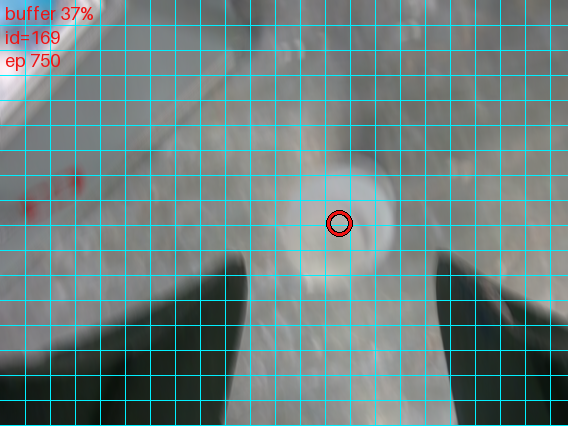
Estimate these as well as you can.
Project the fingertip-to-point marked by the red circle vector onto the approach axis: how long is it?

0.011 m forward.

